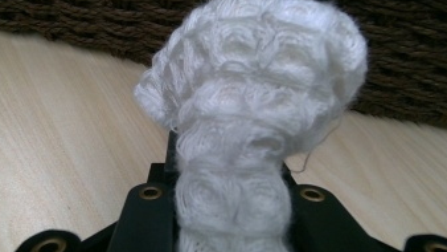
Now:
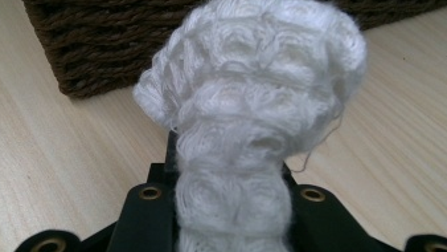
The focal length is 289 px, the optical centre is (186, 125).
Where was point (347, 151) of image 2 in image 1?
[388, 194]
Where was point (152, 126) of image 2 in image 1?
hidden
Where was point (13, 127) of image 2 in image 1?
[55, 155]
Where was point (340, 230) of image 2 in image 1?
on the gripper
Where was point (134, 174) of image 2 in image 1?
hidden
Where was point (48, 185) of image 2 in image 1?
[87, 216]
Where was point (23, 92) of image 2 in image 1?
[64, 118]
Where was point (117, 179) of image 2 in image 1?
hidden
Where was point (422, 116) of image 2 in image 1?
out of view
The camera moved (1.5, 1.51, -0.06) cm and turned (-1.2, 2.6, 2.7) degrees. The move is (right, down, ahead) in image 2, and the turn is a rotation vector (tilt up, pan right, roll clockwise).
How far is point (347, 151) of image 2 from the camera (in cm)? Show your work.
In image 1: (388, 194)
Lens distortion: small
Without the rotation = (388, 194) rotated by (1.2, -2.6, -2.7) degrees = (371, 177)
Parallax in y = 177 − 151 = 26 px
Pixels from centre = 177 − 125 = 52 px
Depth = (focal length × move down − pixels from centre × move ahead) ÷ parallax = (289 × 1.51 − 52 × (-0.06)) ÷ 26 = (436.39 − (-3.12)) ÷ 26 = 439.51 ÷ 26 = 16.9 cm
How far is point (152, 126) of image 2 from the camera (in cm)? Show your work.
In image 1: hidden, so can't triangulate
Estimated depth ≈ 16.4 cm
